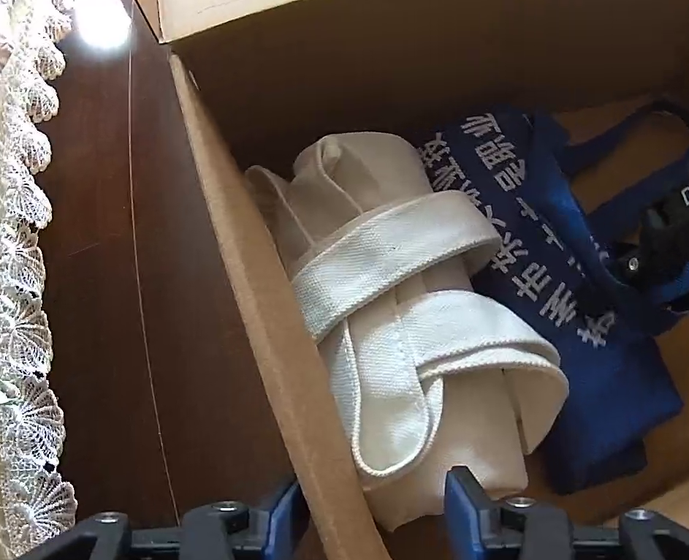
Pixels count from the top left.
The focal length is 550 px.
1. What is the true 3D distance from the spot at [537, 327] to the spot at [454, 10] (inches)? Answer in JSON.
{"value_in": 5.8}
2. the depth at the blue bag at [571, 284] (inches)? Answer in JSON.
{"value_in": 8.7}
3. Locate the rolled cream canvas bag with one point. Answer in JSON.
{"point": [419, 313]}
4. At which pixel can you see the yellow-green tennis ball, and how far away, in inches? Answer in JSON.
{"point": null, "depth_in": null}
